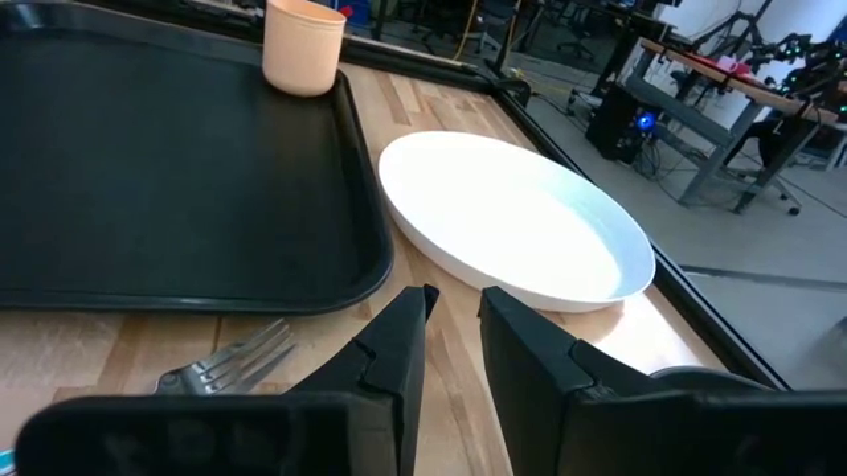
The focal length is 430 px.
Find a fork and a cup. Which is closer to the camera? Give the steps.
Fork: at (225, 374), depth ≈ 21.3 cm
Cup: at (305, 25), depth ≈ 46.1 cm
Compare the depths: 21.3 < 46.1
Closer: fork
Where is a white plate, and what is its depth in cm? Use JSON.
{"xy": [516, 225], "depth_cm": 42.2}
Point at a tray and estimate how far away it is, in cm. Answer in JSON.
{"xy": [189, 198], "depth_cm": 32.0}
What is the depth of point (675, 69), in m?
3.51
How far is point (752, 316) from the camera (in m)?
2.32
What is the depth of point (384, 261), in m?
0.29
